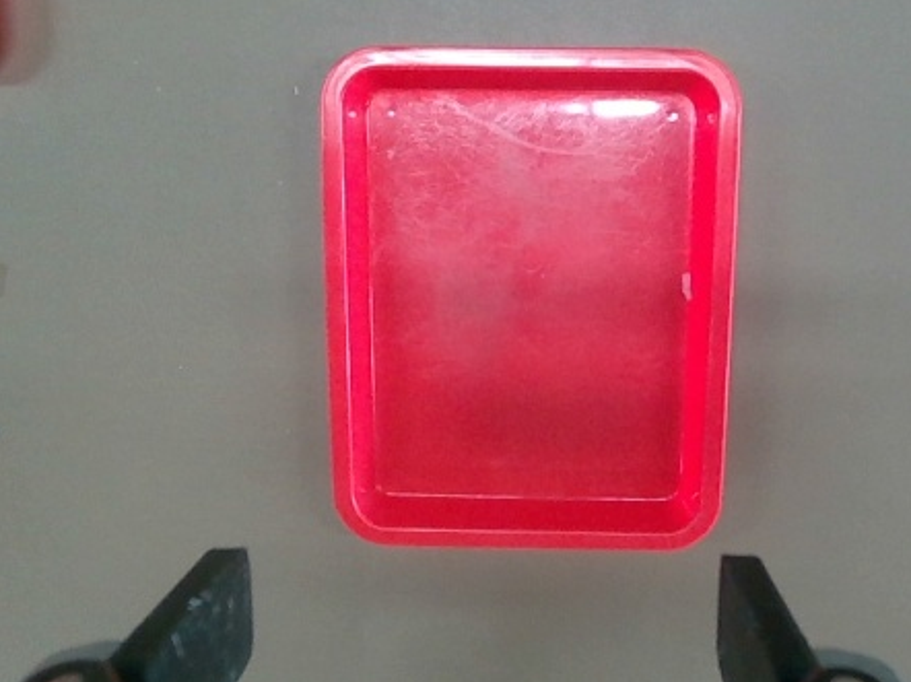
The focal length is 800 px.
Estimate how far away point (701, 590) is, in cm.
57.9
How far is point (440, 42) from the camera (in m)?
0.523
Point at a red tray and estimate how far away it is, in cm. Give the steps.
Position in the image: (532, 205)
Edge pixels: (527, 544), (532, 49)
Span in the image = sqrt((532 - 527)^2 + (544 - 49)^2) = 495 px
Real span ≈ 33.1 cm
Depth = focal length * real span / span in the image = 800 * 33.1 / 495 = 53.5 cm
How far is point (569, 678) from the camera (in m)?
0.593
